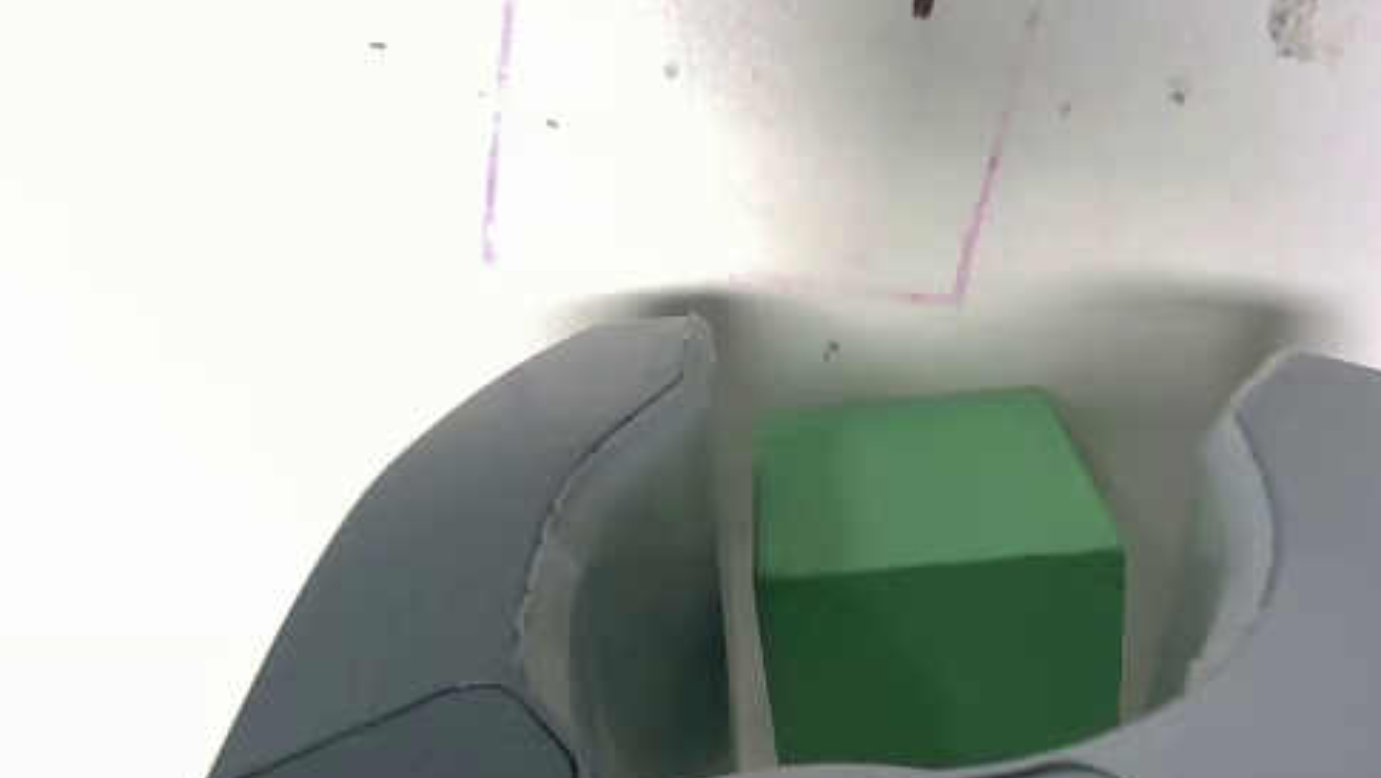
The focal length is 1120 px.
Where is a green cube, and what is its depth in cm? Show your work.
Position in the image: (938, 537)
Opposite edges: (757, 601), (1123, 564)
Apparent span = sqrt((1123 - 757)**2 + (601 - 564)**2) = 368 px
True span ~ 3.9 cm
Distance = focal length * true span / apparent span = 1120 * 3.9 / 368 = 11.9 cm
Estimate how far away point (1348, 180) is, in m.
0.136
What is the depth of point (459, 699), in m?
0.075
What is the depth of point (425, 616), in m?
0.082
